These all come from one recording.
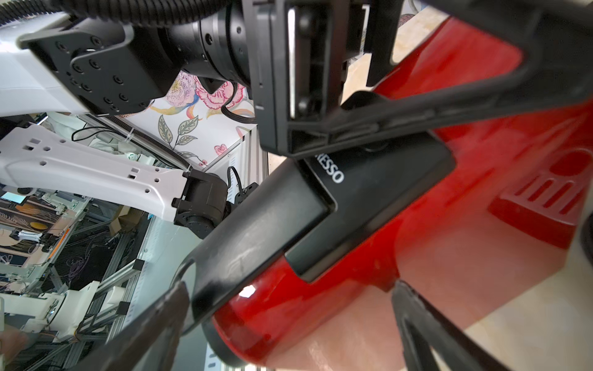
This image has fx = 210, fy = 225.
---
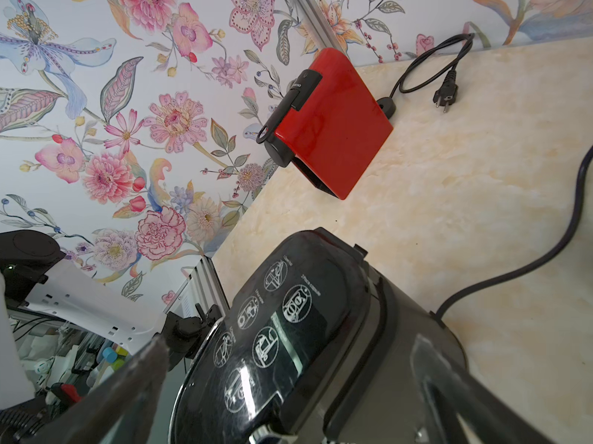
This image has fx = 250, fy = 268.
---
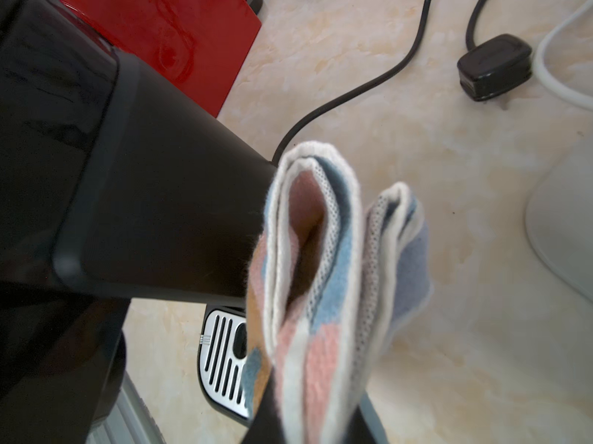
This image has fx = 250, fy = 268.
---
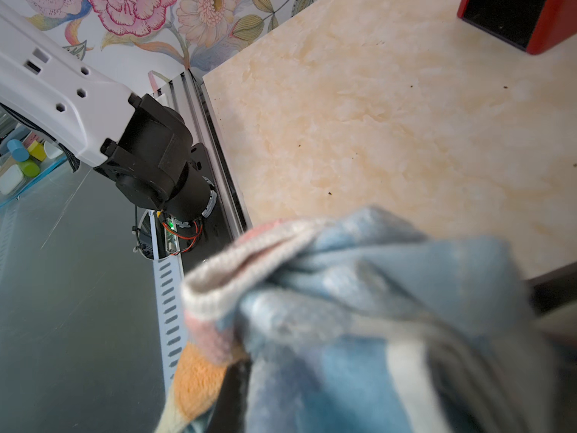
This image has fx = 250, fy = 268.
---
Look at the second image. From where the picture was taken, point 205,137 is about 69.7cm away.
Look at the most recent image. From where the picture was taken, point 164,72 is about 49.5cm away.
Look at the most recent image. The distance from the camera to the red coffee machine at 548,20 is 27.8cm.
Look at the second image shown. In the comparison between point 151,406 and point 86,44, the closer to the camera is point 151,406.
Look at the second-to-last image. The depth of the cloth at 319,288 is 6.9cm.
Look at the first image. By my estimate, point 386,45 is 13.9cm from the camera.
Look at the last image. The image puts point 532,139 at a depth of 26.7cm.
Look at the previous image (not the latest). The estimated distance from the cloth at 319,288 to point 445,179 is 19.0cm.
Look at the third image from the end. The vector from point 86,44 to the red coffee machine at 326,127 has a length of 54.9cm.
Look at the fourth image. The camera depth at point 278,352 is 7.9cm.
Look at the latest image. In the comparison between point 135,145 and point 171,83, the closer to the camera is point 135,145.
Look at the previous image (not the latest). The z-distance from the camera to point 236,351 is 23.9cm.
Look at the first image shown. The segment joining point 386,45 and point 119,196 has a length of 35.1cm.
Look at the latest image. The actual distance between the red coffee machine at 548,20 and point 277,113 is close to 28.5cm.
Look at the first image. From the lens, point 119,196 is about 28.6cm away.
